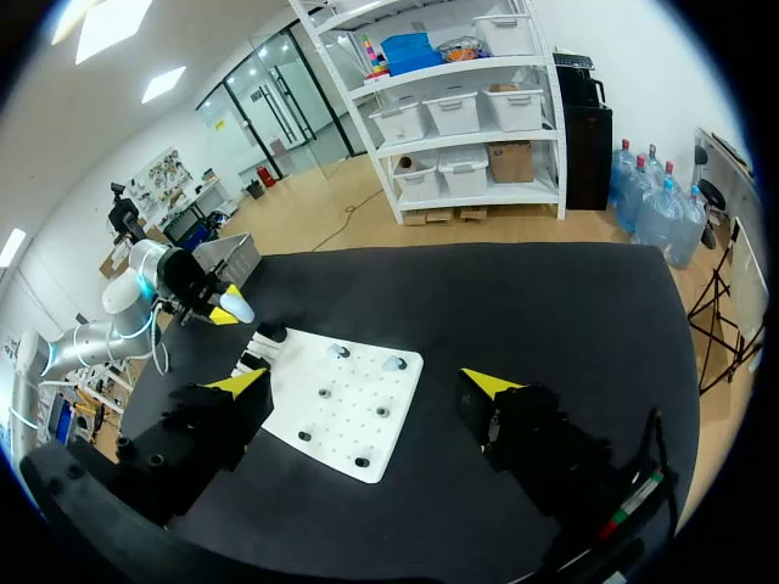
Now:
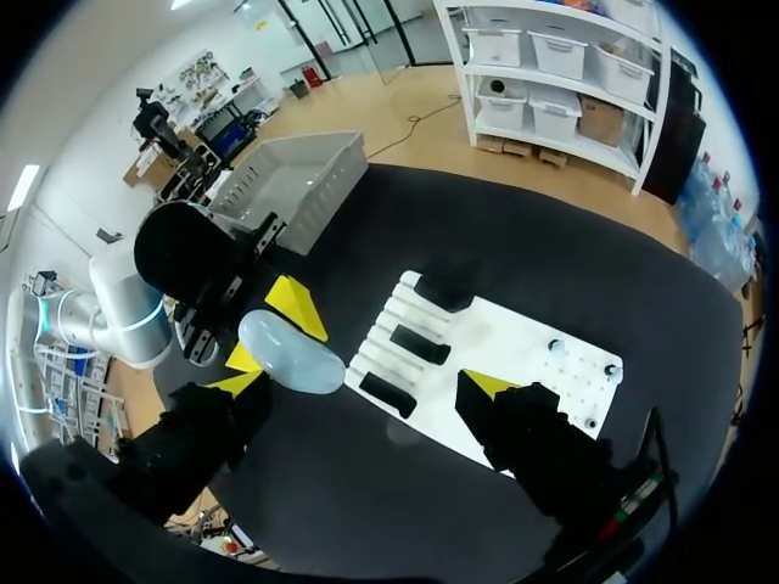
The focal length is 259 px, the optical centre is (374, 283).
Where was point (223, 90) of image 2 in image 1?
[187, 190]
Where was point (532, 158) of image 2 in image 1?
[454, 221]
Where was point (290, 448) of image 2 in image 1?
hidden
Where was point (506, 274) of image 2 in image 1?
[323, 313]
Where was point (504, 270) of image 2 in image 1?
[322, 311]
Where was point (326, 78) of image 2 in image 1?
[279, 177]
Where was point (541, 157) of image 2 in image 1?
[462, 217]
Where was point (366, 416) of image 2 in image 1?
hidden
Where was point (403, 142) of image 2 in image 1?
[341, 233]
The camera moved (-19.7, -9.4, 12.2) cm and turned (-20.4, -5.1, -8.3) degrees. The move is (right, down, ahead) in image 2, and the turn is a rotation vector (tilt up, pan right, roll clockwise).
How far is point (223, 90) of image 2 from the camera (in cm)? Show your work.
Same point in image 1: (187, 190)
Lens distortion: too large to triangulate
Depth ≈ 241.3 cm
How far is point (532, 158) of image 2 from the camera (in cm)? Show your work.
Same point in image 1: (454, 221)
Lens distortion: too large to triangulate
Depth ≈ 120.6 cm
